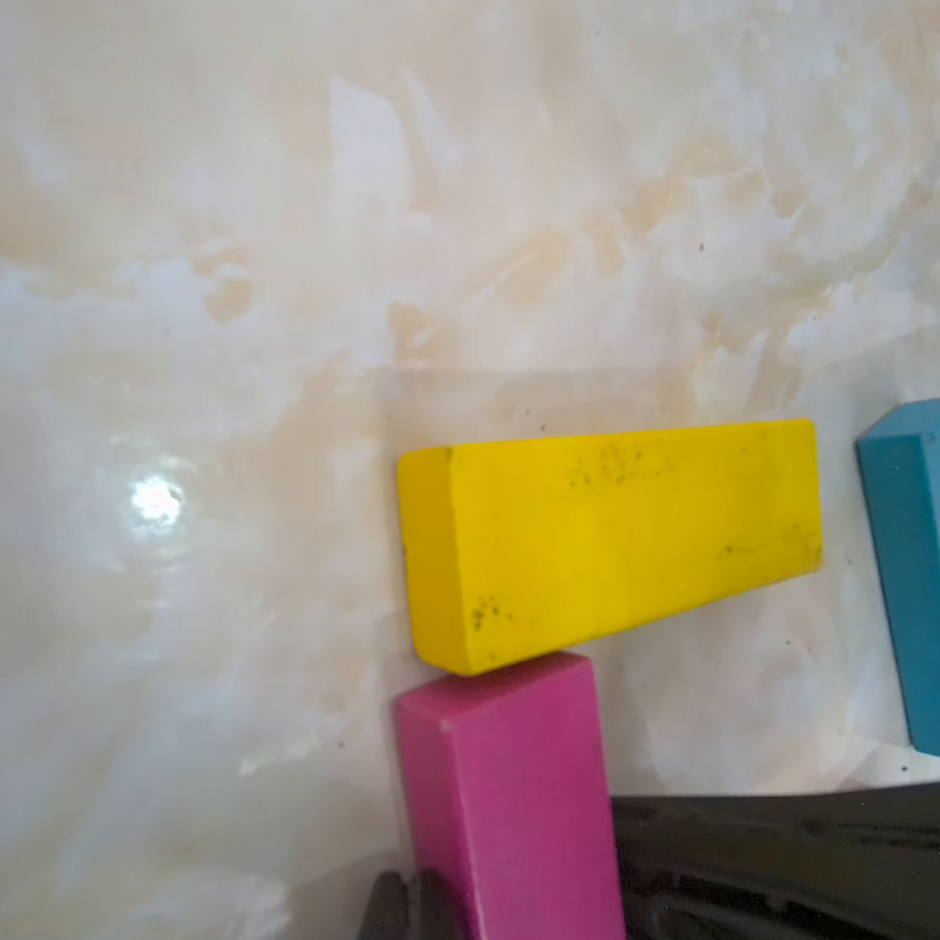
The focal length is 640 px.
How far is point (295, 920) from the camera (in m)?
0.090
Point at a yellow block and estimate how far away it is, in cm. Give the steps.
Pixel: (605, 534)
Edges: (604, 435), (621, 630)
Apparent size = √((621 − 604)² + (630 − 435)²) = 196 px
Physical size ≈ 2.8 cm
Distance from the camera = focal length × physical size ÷ apparent size = 640 × 2.8 ÷ 196 = 9.1 cm
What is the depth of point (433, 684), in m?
0.098
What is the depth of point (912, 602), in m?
0.169
